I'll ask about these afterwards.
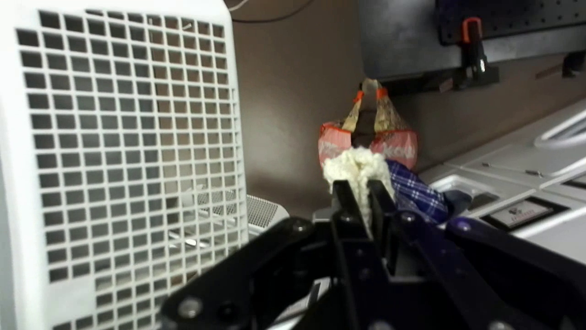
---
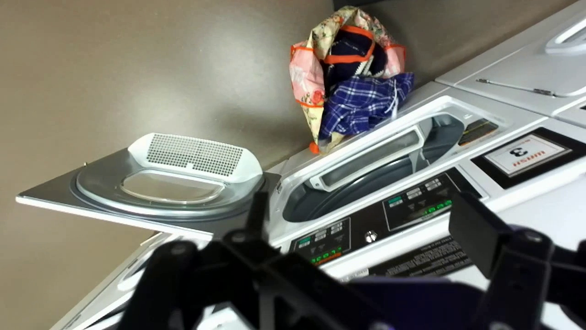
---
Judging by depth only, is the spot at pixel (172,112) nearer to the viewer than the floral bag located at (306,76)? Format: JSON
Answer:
{"answer": false}
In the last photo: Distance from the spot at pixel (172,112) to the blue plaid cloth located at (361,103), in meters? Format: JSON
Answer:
{"answer_m": 0.952}
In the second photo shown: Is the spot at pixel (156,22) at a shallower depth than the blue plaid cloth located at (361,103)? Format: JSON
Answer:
{"answer": false}
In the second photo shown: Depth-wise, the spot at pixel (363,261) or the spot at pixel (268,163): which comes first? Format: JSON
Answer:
{"answer": "spot at pixel (363,261)"}
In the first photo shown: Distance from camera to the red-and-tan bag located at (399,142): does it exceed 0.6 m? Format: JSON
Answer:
{"answer": true}
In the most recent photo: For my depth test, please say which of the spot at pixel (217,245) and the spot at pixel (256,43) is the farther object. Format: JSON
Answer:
{"answer": "spot at pixel (256,43)"}
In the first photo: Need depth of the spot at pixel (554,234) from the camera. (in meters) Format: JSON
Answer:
{"answer_m": 0.536}
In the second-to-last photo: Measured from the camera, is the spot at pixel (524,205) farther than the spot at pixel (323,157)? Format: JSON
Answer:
{"answer": false}
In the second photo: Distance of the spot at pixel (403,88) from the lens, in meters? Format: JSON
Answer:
{"answer_m": 1.204}
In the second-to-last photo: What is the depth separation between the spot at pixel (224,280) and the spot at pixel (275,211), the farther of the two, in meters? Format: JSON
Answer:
{"answer_m": 1.200}
